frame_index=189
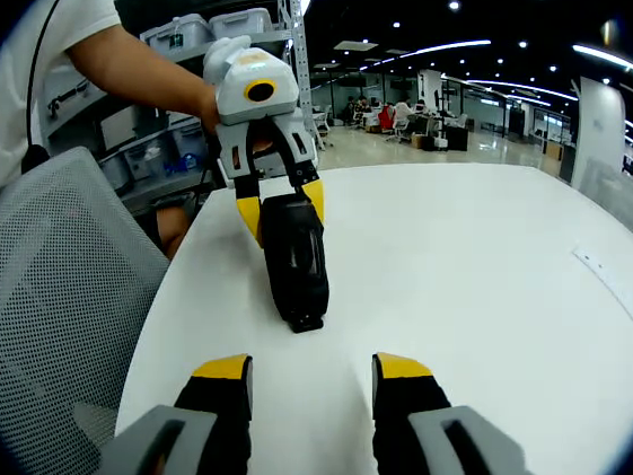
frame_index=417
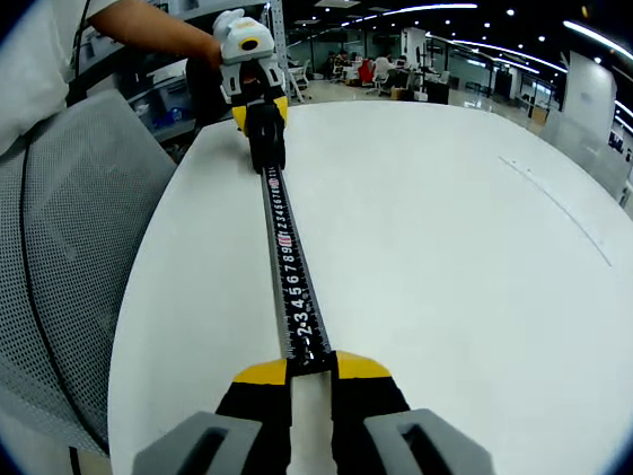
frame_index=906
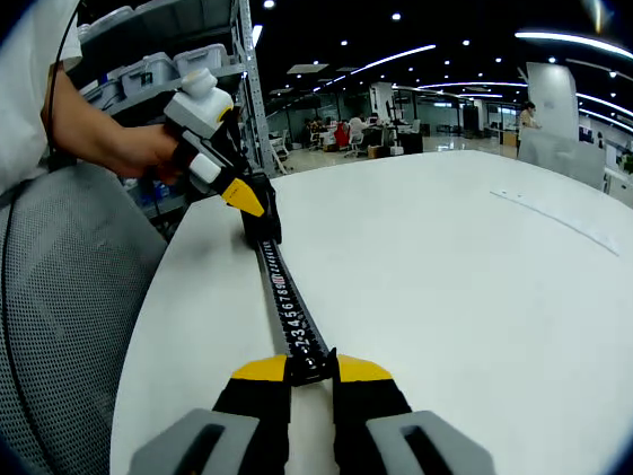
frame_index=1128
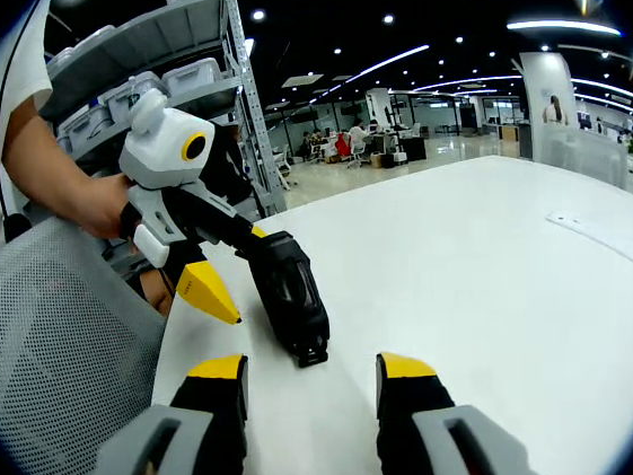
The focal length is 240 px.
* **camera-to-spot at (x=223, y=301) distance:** 14.4 centimeters.
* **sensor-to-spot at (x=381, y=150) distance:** 477.8 centimeters.
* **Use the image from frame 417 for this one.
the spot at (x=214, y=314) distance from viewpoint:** 15.2 centimeters.
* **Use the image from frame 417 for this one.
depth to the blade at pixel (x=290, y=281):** 15.7 centimeters.
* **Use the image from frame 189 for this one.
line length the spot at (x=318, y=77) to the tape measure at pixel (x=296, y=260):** 651.1 centimeters.
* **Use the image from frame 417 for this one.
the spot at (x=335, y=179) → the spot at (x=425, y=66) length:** 585.4 centimeters.
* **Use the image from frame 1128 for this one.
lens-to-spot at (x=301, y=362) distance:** 16.7 centimeters.
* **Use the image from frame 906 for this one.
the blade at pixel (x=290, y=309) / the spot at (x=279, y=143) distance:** 535.4 centimeters.
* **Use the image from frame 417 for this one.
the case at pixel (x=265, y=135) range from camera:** 26.9 centimeters.
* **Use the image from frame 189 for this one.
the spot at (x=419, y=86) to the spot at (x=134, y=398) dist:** 684.5 centimeters.
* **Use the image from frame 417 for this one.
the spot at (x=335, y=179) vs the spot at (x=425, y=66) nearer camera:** The spot at (x=335, y=179).
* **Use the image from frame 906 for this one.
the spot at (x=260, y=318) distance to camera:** 18.0 centimeters.
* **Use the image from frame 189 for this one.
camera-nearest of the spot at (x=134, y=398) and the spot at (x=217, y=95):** The spot at (x=134, y=398).
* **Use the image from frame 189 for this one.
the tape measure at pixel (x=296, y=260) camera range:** 16.4 centimeters.
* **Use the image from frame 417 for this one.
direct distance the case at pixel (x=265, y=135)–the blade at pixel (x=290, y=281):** 19.6 centimeters.
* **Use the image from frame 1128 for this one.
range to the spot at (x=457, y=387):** 11.6 centimeters.
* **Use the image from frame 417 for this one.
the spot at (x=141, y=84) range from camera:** 94.6 centimeters.
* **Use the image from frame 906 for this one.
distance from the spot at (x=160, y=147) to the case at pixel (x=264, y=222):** 15.9 centimeters.
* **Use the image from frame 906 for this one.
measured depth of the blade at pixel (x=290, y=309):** 16.4 centimeters.
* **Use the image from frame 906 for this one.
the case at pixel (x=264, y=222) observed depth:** 27.5 centimeters.
